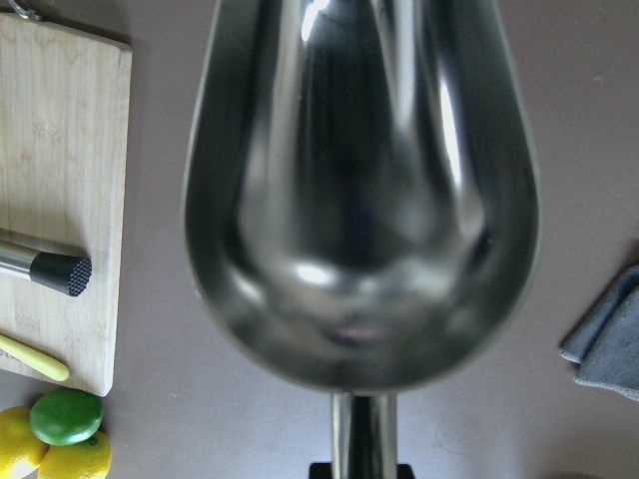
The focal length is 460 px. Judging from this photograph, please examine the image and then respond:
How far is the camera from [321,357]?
0.101 m

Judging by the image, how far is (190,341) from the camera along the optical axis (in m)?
0.427

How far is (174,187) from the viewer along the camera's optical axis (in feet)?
1.173

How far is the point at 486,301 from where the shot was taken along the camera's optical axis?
0.127 meters

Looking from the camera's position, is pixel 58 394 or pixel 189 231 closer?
pixel 189 231

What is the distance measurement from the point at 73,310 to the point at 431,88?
1.275 ft

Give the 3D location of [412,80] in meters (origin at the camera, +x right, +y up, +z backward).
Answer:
(0.023, 0.040, -0.118)

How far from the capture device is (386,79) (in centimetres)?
11.7

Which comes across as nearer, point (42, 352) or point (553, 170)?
point (553, 170)

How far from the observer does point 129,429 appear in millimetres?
490

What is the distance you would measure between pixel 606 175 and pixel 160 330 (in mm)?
383

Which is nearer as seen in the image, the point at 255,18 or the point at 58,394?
the point at 255,18

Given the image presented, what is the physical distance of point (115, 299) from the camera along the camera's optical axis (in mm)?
405

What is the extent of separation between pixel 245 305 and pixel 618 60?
299 millimetres

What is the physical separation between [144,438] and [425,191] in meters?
0.490

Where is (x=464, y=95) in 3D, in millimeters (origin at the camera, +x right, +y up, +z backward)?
(39, 39, -126)

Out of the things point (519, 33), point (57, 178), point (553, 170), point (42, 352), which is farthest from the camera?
point (42, 352)

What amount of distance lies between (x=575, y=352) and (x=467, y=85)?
33.1 cm

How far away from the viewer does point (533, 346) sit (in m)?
0.390

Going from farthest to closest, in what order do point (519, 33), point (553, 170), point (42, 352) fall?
point (42, 352)
point (553, 170)
point (519, 33)

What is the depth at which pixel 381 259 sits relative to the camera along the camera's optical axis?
112 millimetres

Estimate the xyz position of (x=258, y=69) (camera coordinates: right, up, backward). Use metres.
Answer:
(-0.016, 0.044, -0.120)

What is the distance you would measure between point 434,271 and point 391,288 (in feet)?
0.040
